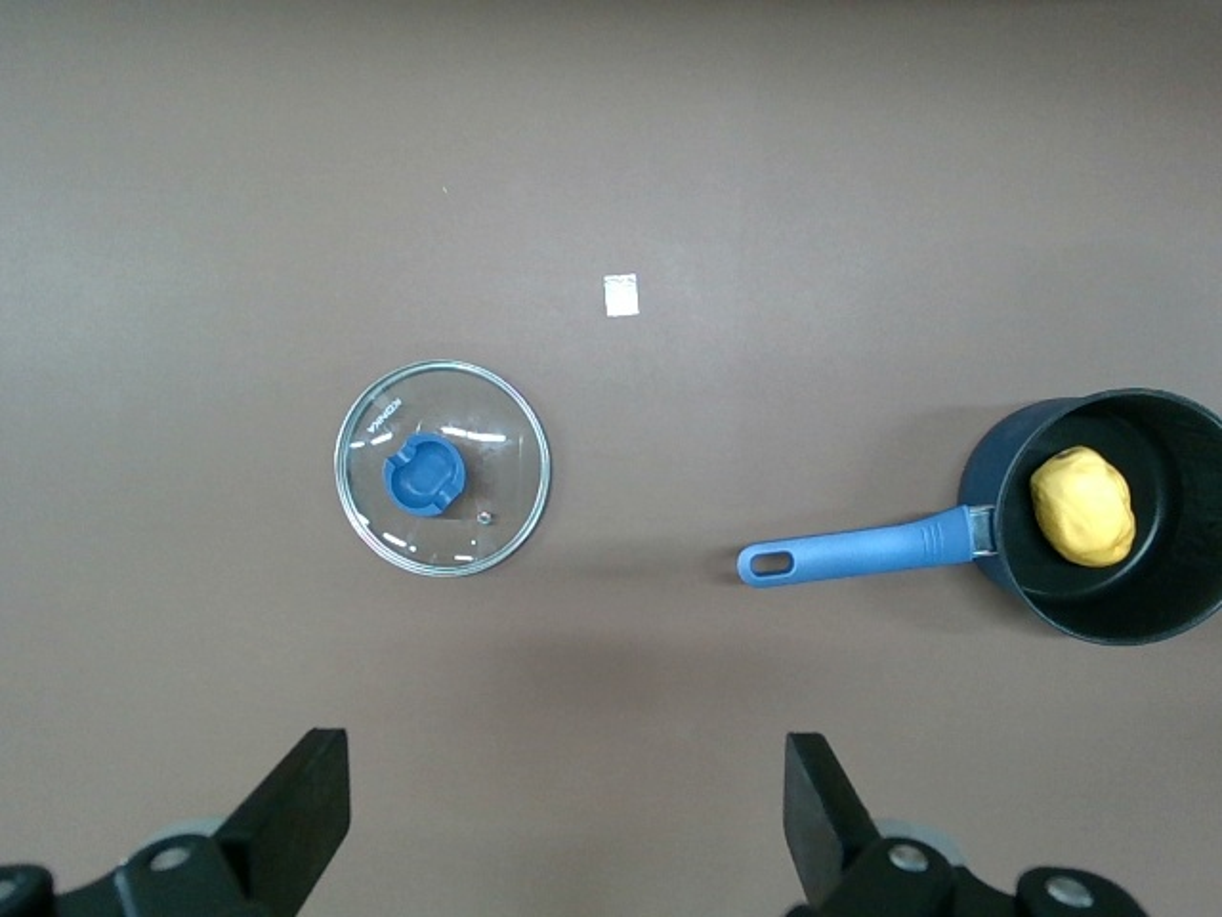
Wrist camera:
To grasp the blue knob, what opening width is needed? 5.9 cm
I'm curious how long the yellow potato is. 8.3 cm
